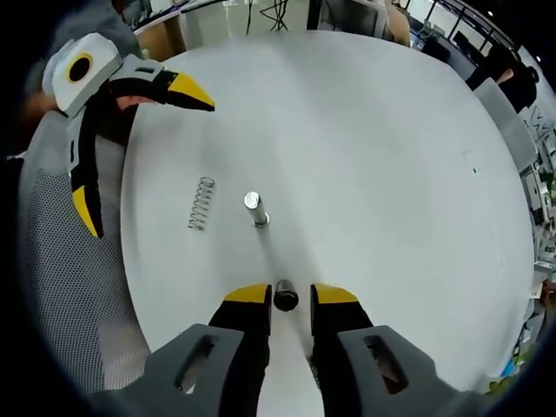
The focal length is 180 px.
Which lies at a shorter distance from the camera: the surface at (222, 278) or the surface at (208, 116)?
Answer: The surface at (222, 278)
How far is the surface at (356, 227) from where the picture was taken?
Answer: 0.176 m
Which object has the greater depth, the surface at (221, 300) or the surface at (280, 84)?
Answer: The surface at (280, 84)
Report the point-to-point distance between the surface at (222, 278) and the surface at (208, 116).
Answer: 0.203 m
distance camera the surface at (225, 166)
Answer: 0.191 m
